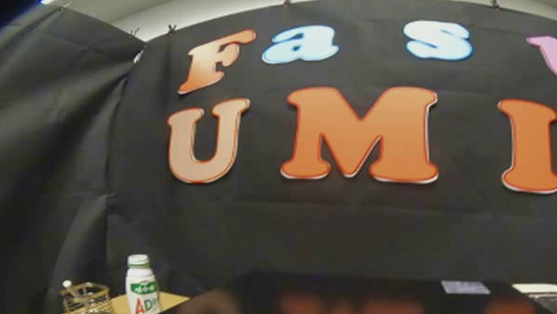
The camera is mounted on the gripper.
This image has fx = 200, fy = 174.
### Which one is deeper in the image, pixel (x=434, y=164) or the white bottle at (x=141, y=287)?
pixel (x=434, y=164)

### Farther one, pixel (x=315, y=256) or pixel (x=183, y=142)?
pixel (x=183, y=142)

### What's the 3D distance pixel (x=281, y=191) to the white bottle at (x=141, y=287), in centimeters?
52.2

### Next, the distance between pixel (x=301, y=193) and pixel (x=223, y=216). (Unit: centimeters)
30.1

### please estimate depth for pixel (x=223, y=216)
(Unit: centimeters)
69.5

